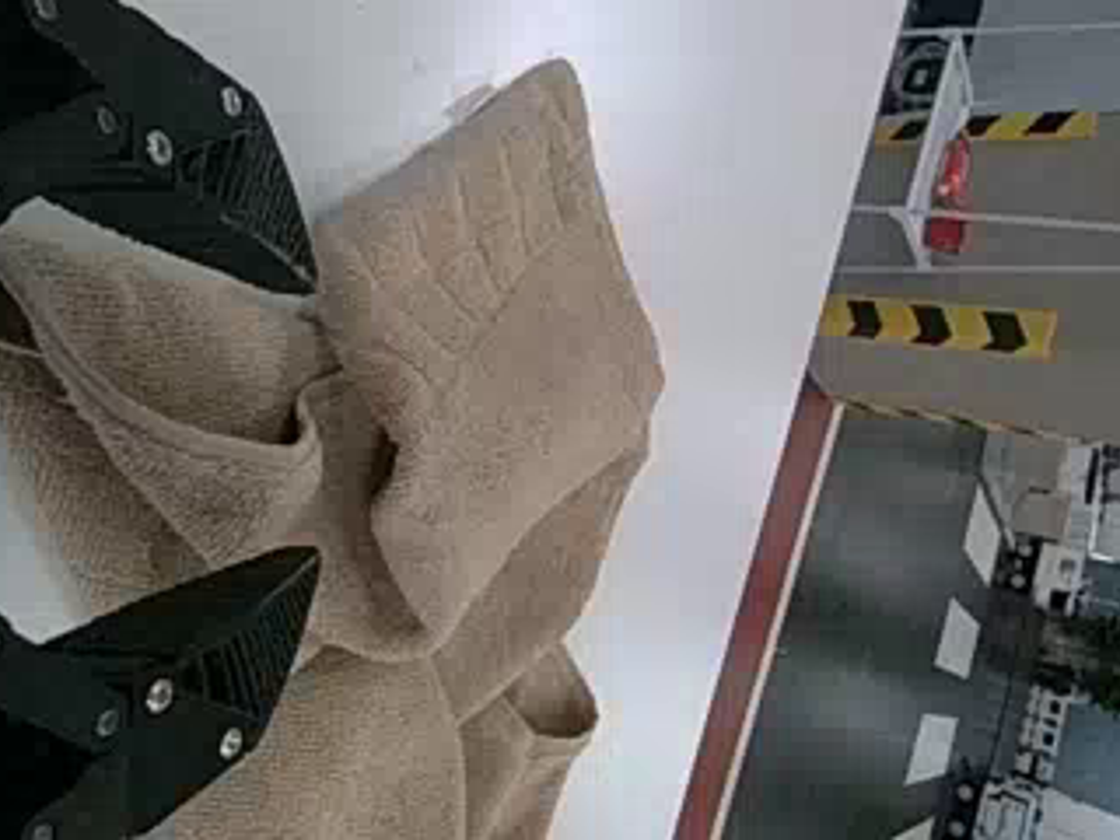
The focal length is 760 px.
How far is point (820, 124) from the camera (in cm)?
58.0
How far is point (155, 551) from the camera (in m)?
0.24
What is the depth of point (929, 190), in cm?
196.9
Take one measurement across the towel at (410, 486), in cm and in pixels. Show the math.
Real size: about 25.8 cm
Endpoints: (76, 581), (645, 421)
Apparent size = sqrt((645 - 76)^2 + (581 - 421)^2) = 591 px
